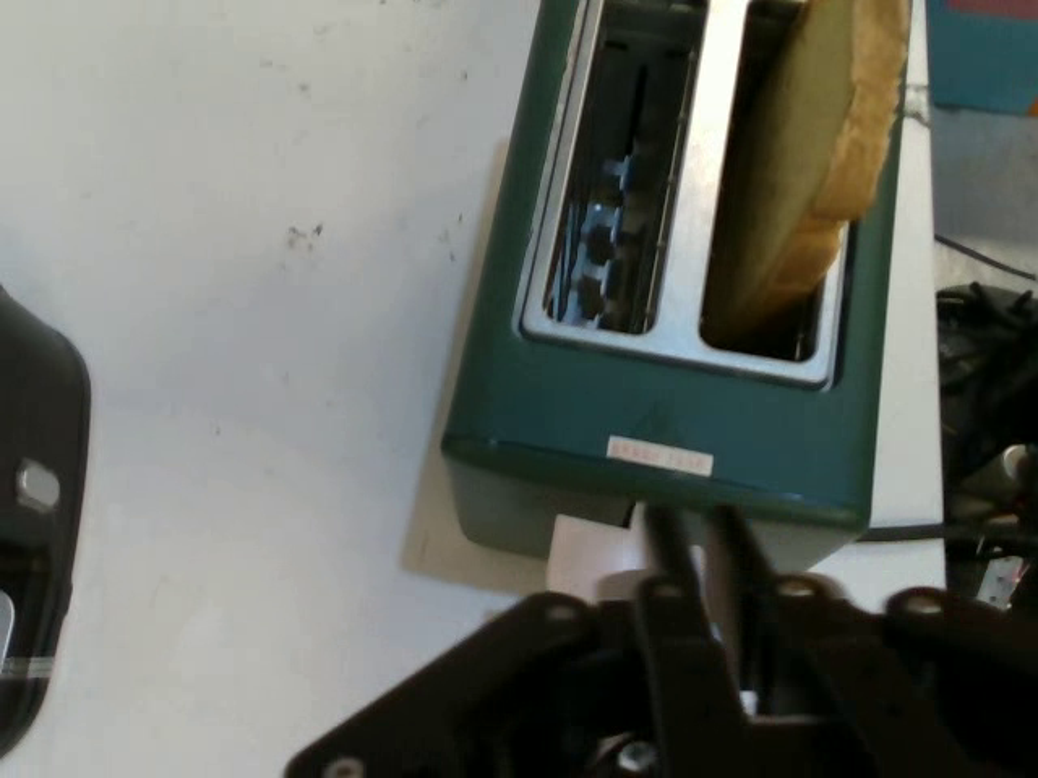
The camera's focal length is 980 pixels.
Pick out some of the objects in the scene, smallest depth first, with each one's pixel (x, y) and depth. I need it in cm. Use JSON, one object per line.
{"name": "bread slice", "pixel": [806, 158], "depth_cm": 28.3}
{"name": "green toaster", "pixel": [589, 384], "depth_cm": 28.6}

